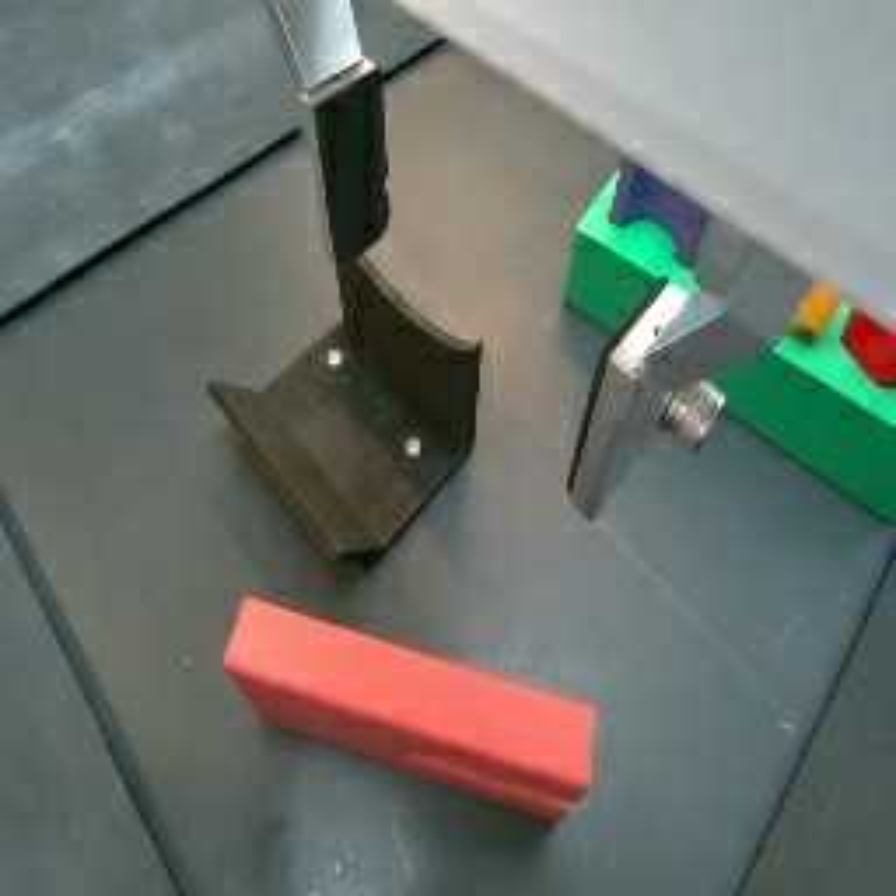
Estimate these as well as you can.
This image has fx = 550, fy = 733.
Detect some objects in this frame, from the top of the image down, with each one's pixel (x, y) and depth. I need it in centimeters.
purple block: [642, 194]; 35.5 cm
red knob: [869, 344]; 30.4 cm
green block: [813, 400]; 31.7 cm
black plastic holder: [376, 418]; 34.7 cm
red rectangular block: [530, 750]; 20.9 cm

